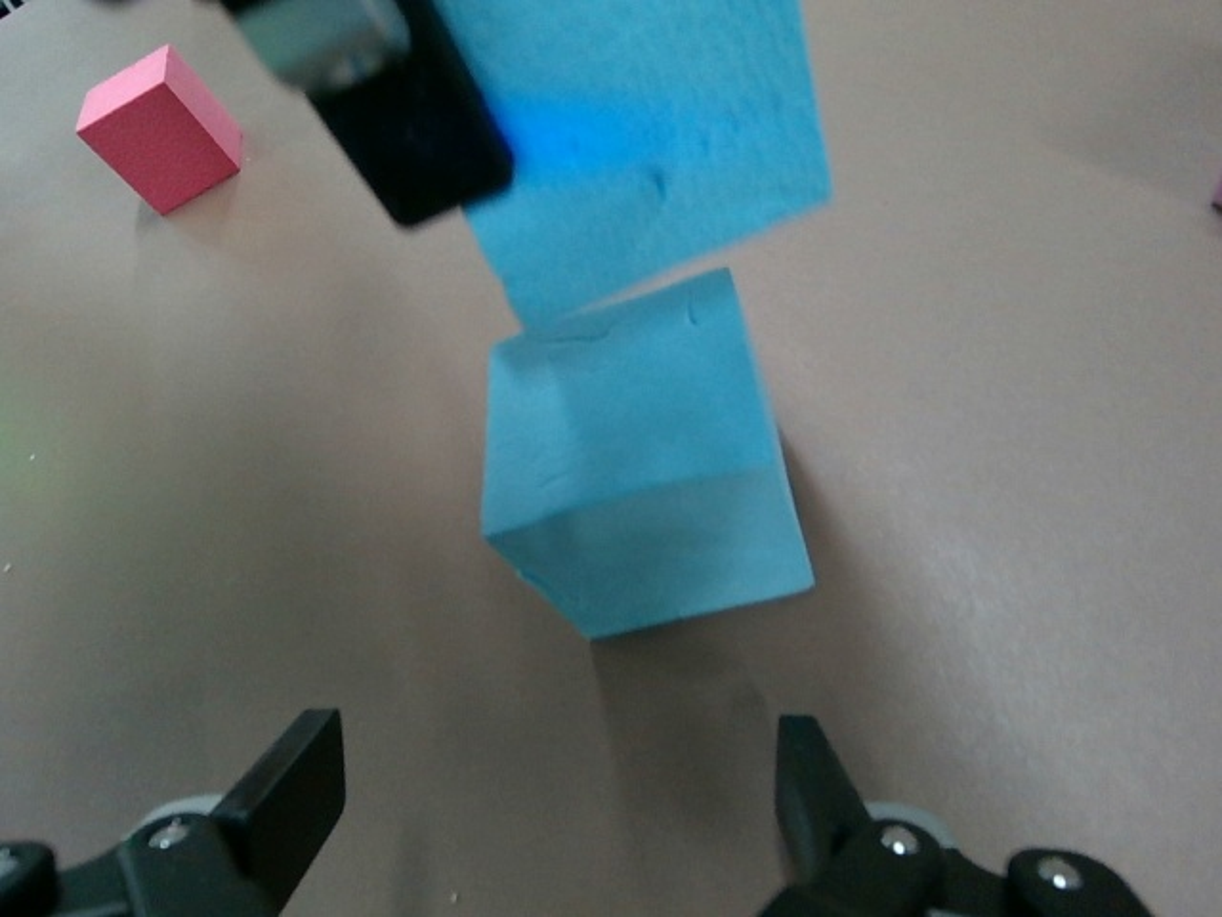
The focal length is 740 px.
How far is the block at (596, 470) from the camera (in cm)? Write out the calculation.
True span ~ 6.1 cm
Edge pixels: (483, 499), (774, 427)
Span in pixels = sqrt((774 - 483)**2 + (499 - 427)**2) = 300 px
Depth = focal length * true span / span in pixels = 740 * 6.1 / 300 = 15.0 cm
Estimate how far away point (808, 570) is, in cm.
17.6
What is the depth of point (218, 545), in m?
0.266
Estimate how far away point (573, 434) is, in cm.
15.6
